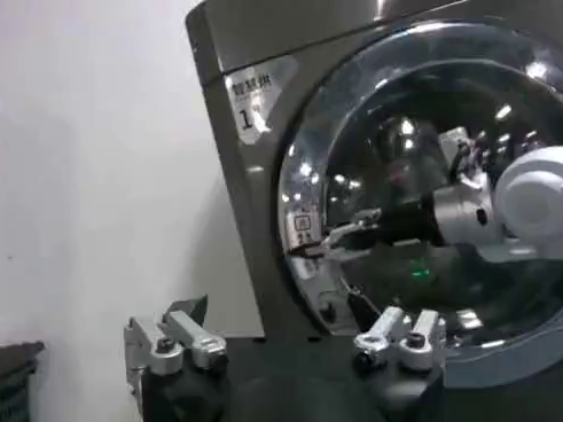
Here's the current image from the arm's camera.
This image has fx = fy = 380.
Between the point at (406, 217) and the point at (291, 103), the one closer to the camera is the point at (406, 217).
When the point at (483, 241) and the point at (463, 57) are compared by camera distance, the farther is the point at (463, 57).
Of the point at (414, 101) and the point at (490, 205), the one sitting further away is the point at (414, 101).
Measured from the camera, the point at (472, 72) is 55.7 centimeters away.
